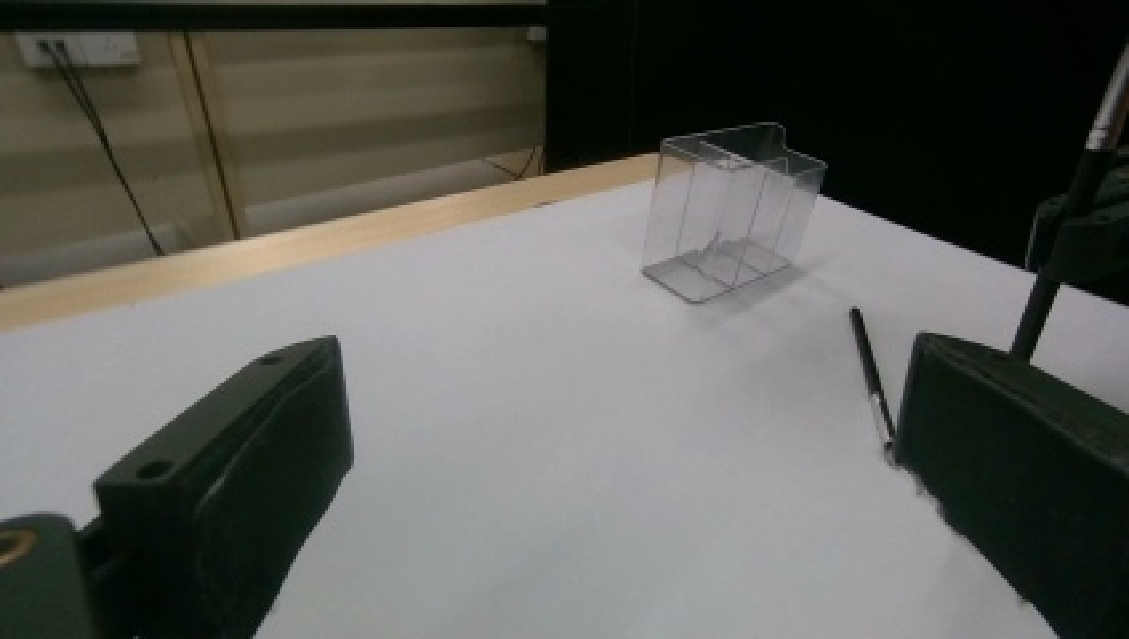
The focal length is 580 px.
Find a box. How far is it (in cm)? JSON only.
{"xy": [730, 211], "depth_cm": 37.3}
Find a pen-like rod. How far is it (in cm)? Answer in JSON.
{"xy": [872, 376], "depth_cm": 34.8}
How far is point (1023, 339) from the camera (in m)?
0.22
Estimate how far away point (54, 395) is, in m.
0.28
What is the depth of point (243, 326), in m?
0.34
